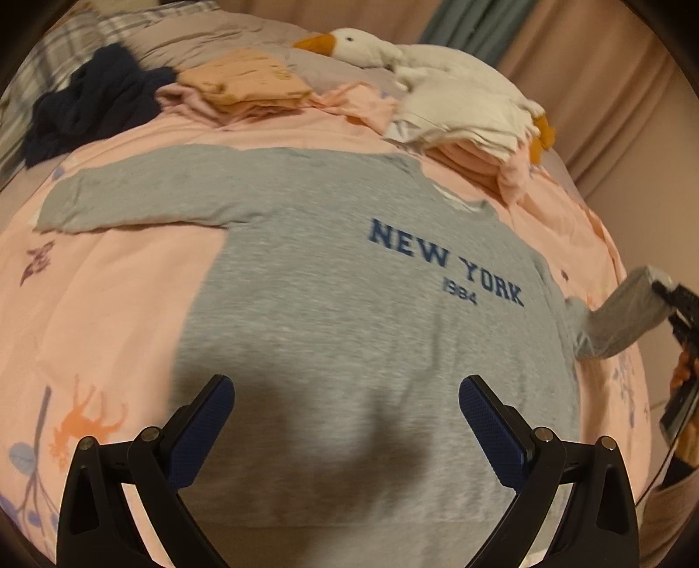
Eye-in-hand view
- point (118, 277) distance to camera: 15.5 centimeters
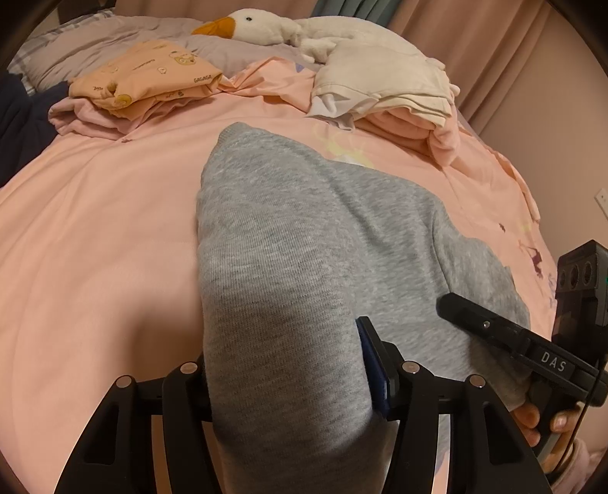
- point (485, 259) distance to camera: 15.9 centimeters
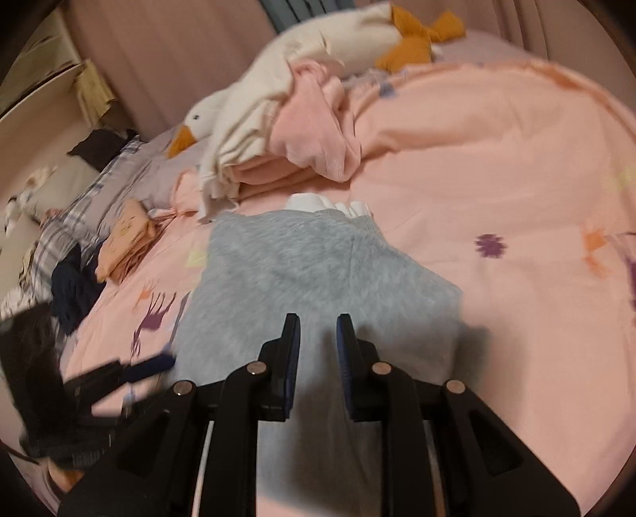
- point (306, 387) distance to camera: 13.2 centimeters
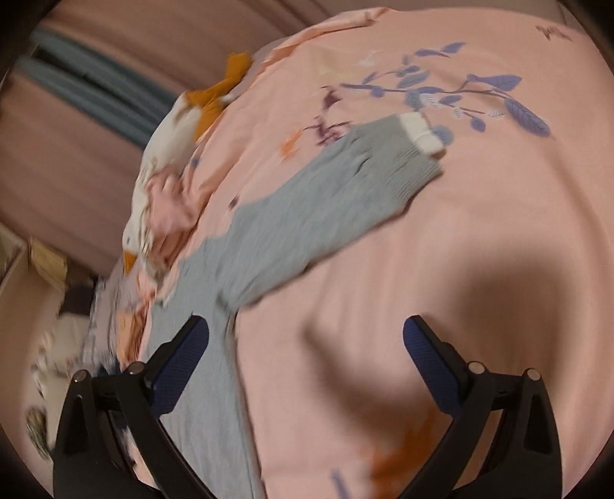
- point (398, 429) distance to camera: 8.3 centimeters
